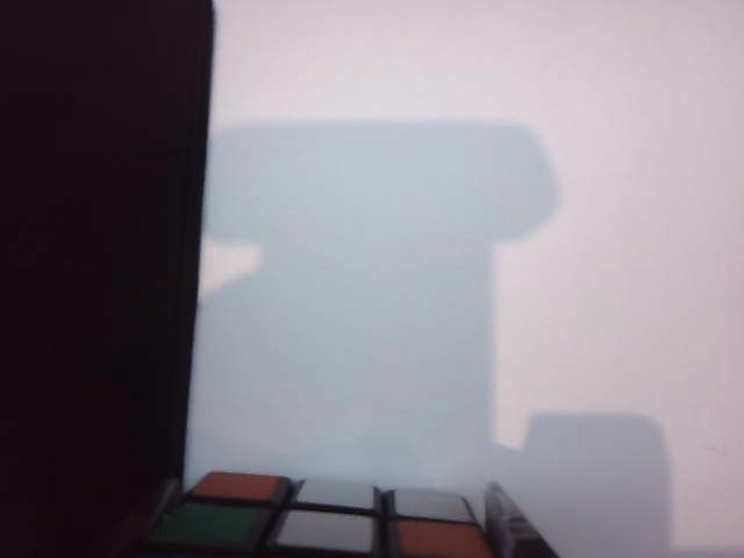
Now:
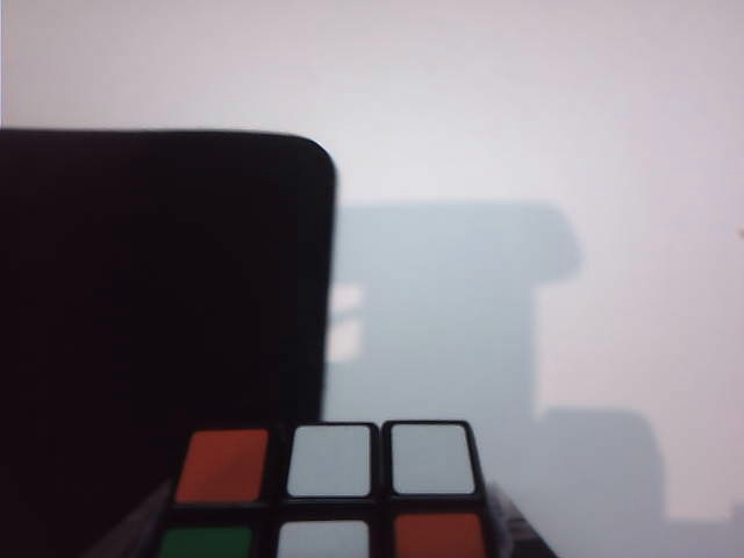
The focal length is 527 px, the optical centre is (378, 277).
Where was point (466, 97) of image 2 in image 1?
out of view
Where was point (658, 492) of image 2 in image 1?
[645, 429]
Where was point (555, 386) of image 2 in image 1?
[518, 302]
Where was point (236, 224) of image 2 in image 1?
[71, 87]
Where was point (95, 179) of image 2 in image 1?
out of view
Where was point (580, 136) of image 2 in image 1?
out of view
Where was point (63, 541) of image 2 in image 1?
out of view
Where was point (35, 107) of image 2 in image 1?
out of view
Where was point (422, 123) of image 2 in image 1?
out of view
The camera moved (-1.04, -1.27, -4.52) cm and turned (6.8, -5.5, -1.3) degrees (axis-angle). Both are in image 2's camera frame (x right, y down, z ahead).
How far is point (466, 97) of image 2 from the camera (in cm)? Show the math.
Match in image 1: out of view, so can't triangulate
Depth by eye ≈ 18.5 cm
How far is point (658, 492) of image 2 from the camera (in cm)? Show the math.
Match in image 1: (645, 429)
Lens distortion: small
Without the rotation = (645, 429) rotated by (-6.8, 5.5, 1.3) degrees = (722, 518)
Disparity in x = 722 - 658 = 64 px
Pixels from centre = 722 - 378 = 344 px
Depth = (focal length × move right - pixels from centre × move ahead) / disparity = (527 × (-1.04) - 344 × (-4.52)) / 64 = (-548.08 - (-1554.88)) / 64 = 1006.8 / 64 = 15.7 cm
